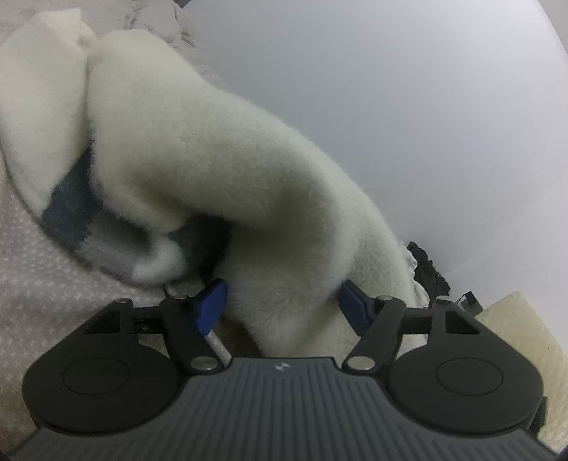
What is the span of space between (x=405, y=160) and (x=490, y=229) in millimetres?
695

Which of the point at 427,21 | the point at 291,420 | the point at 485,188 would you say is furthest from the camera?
the point at 485,188

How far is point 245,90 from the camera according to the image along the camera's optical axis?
1.03 m

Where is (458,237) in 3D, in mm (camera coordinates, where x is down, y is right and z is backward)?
(59, 925, -1227)

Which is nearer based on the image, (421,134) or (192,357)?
(192,357)

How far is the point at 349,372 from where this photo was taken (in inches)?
2.41

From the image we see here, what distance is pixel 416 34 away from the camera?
2.804 ft

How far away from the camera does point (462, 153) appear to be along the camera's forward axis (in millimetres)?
1055

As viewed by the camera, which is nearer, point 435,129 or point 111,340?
point 111,340

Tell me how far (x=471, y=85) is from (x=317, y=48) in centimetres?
75.4

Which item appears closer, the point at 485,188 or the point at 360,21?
the point at 360,21

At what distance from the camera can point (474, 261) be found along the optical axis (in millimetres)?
1272

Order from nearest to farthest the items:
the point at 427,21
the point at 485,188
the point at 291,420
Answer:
the point at 291,420 < the point at 427,21 < the point at 485,188

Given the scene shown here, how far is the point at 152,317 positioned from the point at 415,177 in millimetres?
1253

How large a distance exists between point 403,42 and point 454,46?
0.909ft

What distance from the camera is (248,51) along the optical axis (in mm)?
960

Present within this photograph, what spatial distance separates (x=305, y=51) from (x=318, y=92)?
0.19 m

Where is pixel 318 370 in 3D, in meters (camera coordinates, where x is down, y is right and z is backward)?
(0.036, 0.008, -0.061)

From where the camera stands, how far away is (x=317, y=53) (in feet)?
3.11

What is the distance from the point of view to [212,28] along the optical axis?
3.006 ft

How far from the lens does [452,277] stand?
1327mm

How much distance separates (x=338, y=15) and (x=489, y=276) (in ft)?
5.44

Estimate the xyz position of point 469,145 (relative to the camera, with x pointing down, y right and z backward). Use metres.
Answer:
(-0.396, 0.887, -1.032)
